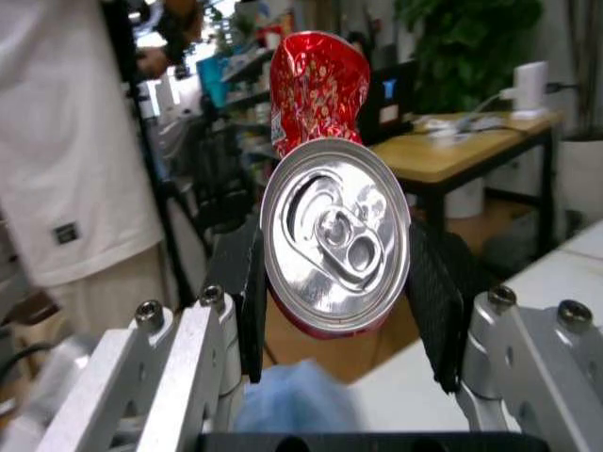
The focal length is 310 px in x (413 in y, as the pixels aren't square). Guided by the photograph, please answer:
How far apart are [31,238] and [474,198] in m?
2.654

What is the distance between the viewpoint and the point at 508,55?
2129mm

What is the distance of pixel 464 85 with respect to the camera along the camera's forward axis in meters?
2.111

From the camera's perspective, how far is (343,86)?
0.149m

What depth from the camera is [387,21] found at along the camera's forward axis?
311.4cm

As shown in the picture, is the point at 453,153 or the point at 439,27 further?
the point at 439,27

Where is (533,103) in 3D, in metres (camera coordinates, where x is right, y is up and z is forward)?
(0.961, 0.375, 1.243)

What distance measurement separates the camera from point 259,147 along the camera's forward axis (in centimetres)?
322.3

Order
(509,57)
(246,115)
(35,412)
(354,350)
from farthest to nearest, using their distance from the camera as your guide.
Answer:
(246,115), (509,57), (354,350), (35,412)

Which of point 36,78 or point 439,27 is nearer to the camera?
point 36,78

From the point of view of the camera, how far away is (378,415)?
0.300 metres

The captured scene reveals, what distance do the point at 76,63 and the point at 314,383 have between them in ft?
2.383

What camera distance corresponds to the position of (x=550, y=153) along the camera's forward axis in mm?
1264

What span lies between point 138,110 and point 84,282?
1.110 feet

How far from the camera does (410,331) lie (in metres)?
1.609

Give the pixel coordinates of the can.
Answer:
(329, 244)

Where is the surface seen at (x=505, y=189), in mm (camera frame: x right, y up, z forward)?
(1756, 225, 2586)

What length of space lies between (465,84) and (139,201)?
217.2 cm
